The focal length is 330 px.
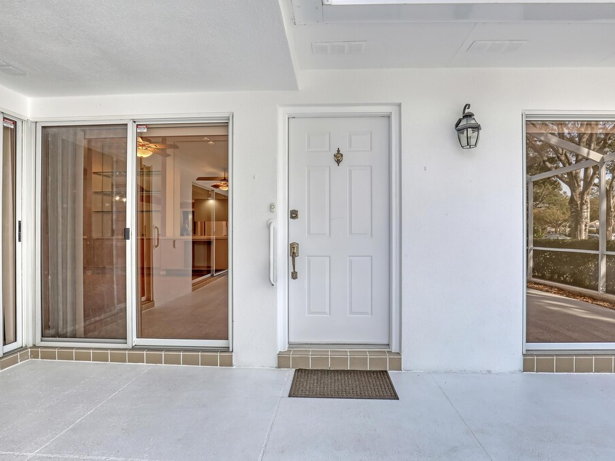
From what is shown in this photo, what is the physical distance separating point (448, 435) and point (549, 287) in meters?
1.62

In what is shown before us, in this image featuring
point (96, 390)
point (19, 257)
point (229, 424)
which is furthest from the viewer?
point (19, 257)

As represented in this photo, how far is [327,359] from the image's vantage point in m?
2.59

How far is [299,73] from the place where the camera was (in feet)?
8.53

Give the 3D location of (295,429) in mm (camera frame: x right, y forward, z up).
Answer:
(-65, 1825, -1097)

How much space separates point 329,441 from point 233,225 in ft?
5.46

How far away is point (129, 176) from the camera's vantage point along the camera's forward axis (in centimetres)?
283

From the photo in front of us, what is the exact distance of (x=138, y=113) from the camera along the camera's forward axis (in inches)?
109

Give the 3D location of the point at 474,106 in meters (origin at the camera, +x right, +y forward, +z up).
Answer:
(1.31, 2.57, 0.98)

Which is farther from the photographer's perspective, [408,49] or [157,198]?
[157,198]

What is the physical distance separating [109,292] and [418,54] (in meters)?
3.13

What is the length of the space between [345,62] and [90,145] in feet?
7.46

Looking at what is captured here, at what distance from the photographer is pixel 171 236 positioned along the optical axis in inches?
112

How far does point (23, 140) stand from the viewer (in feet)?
9.38

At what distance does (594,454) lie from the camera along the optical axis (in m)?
1.58

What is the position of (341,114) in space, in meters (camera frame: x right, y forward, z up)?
(0.28, 2.70, 0.95)

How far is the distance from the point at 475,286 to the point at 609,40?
6.18 ft

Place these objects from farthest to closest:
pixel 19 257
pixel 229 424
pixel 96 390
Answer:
pixel 19 257 > pixel 96 390 > pixel 229 424

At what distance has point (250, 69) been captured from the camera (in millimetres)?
2325

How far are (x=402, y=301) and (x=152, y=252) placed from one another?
2119 mm

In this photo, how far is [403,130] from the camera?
2590 mm

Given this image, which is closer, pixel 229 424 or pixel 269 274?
pixel 229 424
